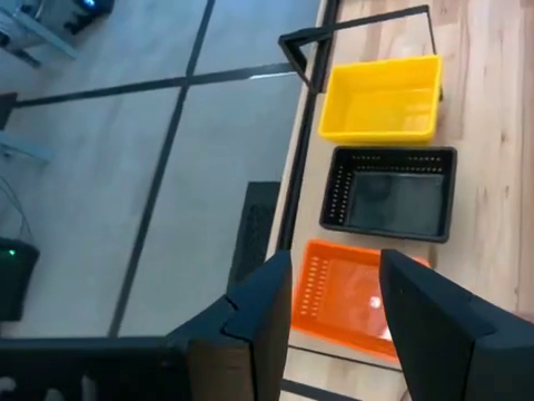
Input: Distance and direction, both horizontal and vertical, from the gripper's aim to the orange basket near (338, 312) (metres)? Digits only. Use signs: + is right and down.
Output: +0.04, +0.24
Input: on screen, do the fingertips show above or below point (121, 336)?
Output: above
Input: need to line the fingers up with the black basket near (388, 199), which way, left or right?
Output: right
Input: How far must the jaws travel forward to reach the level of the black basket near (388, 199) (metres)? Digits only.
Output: 0.38
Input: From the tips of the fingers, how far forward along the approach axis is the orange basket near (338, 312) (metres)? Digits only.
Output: 0.30
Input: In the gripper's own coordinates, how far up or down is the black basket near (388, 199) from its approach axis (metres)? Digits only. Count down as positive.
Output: +0.11
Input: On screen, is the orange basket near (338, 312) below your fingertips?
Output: yes
